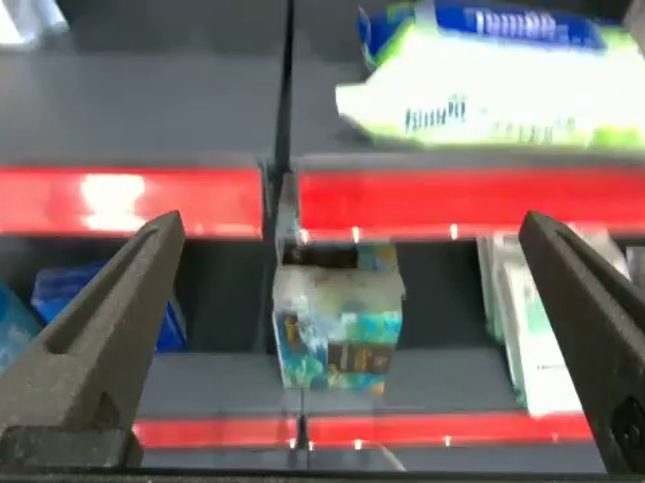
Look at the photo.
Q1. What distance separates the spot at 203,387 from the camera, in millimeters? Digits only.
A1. 600

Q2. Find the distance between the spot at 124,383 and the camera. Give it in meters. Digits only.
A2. 0.09

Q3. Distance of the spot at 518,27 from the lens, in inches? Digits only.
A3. 10

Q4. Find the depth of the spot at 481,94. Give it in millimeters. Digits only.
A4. 252

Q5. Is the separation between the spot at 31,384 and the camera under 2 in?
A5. no

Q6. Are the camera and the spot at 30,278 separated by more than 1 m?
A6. no

